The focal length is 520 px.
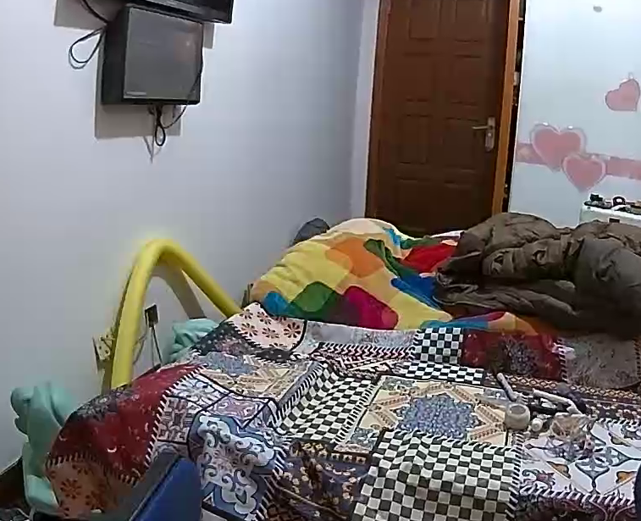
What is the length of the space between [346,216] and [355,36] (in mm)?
1200

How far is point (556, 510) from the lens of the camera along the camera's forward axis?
1.755ft

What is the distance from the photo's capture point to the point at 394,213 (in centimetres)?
347.4

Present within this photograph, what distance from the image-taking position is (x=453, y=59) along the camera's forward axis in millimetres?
3085

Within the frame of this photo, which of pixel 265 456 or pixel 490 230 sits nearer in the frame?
pixel 265 456

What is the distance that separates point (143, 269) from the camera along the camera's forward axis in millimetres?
1595

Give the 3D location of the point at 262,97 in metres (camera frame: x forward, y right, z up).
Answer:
(2.261, -0.276, 0.728)

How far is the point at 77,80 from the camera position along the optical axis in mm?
1294

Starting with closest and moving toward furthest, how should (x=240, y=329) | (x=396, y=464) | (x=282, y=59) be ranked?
(x=396, y=464)
(x=240, y=329)
(x=282, y=59)

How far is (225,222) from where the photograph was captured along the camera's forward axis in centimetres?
213.3

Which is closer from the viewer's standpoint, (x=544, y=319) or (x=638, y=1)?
(x=544, y=319)

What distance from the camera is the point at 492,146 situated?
10.181ft

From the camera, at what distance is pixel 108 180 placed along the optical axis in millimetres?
1483

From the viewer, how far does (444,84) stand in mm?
3144

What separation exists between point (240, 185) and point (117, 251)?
758mm

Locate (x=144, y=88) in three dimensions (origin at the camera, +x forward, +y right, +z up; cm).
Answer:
(144.4, -54.1, 51.5)

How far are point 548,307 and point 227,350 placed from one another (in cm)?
64.7

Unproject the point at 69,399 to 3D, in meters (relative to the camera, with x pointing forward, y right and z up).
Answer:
(1.105, -0.608, -0.307)

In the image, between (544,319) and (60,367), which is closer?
(544,319)

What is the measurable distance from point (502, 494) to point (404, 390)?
293mm

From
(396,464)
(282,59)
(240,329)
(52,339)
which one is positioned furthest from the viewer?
(282,59)

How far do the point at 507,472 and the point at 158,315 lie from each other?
4.739ft

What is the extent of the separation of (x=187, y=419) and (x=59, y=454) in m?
0.26
